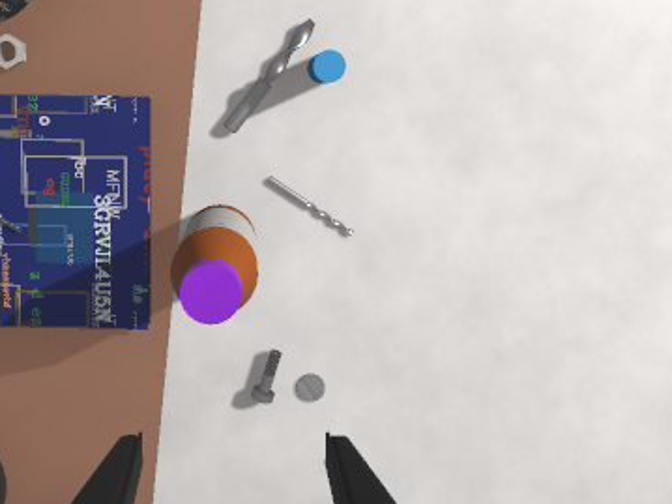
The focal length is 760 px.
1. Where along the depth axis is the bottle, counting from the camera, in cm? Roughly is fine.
37 cm
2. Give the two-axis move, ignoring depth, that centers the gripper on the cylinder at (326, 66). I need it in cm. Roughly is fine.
5 cm right, 8 cm up
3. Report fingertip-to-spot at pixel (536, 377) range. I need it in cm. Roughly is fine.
41 cm
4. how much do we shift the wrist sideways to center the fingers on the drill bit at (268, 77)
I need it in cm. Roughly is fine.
2 cm right
